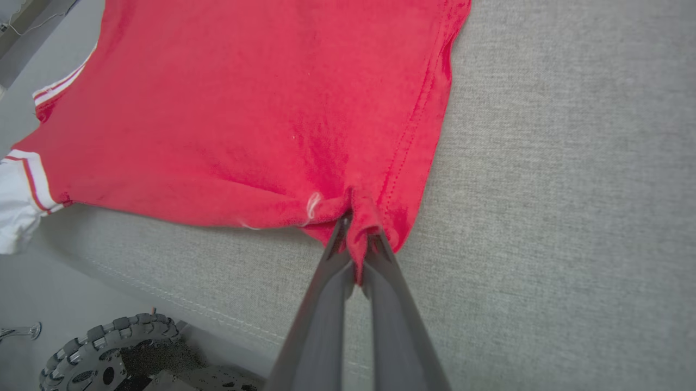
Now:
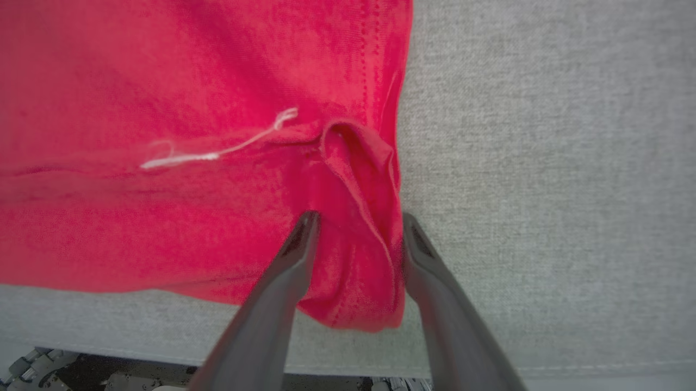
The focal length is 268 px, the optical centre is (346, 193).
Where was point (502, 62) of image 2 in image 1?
[626, 155]
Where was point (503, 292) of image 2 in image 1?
[621, 343]
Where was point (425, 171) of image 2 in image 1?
[558, 222]
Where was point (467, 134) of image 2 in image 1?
[596, 202]
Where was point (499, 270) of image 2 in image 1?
[619, 320]
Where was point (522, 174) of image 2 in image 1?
[643, 241]
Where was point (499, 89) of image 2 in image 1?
[624, 173]
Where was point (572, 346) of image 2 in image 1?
out of view
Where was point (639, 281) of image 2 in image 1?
out of view
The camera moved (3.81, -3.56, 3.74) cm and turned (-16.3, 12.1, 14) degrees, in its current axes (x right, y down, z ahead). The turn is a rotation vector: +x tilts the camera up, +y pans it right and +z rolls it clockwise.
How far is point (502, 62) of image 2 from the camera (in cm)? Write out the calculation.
In image 1: (626, 155)
Lens distortion: too large to triangulate
Depth ≈ 9.1 cm
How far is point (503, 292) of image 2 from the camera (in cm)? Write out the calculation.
In image 1: (621, 343)
Lens distortion: too large to triangulate
Depth ≈ 9.9 cm
